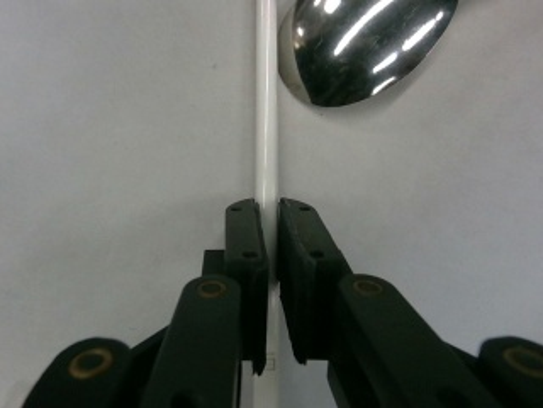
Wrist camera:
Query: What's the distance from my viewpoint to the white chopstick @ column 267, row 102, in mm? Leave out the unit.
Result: 111
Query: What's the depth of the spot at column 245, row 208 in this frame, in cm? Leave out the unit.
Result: 9.6
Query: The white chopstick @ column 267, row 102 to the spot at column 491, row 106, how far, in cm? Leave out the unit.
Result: 7.1
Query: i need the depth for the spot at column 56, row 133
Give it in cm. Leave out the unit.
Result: 10.4
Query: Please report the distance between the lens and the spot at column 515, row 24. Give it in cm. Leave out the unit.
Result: 12.4
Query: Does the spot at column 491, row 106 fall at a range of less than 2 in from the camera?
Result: no
